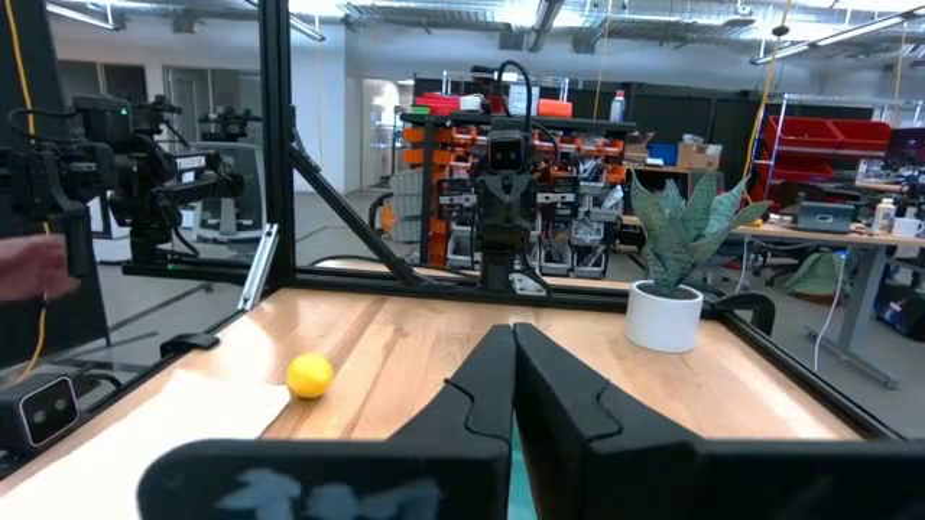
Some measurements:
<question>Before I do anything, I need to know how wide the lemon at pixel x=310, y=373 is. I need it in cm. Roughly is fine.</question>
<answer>4</answer>
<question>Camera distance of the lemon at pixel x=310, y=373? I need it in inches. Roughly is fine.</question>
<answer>18</answer>
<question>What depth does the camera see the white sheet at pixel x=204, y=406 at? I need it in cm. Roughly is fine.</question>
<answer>42</answer>
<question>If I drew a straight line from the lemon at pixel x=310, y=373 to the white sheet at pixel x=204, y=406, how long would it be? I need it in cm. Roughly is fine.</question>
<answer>9</answer>
